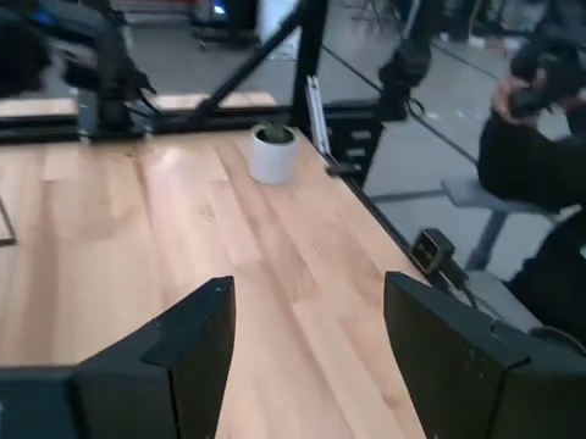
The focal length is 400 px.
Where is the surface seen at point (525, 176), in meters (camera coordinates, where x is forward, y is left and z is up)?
(0.755, -0.435, 0.081)

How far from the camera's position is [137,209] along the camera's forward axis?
1.842 feet

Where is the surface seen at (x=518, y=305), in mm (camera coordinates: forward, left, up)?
(756, -423, -162)

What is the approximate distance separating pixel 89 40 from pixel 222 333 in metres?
0.237

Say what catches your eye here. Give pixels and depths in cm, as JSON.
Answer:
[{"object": "person", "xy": [579, 159], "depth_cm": 70.5}]

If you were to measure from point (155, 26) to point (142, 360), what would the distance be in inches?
184.53

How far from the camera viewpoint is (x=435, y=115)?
11.162 feet

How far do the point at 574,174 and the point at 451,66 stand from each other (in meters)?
4.466

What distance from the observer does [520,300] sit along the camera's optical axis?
2.526 ft

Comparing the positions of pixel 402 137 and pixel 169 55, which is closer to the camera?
pixel 402 137

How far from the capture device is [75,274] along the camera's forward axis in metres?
0.454

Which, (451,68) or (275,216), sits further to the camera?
(451,68)

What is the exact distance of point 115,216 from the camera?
54.2 centimetres

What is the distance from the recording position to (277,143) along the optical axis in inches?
25.28

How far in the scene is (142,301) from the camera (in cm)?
44.0

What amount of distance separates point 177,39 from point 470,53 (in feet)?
11.409

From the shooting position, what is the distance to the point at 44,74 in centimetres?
24.7
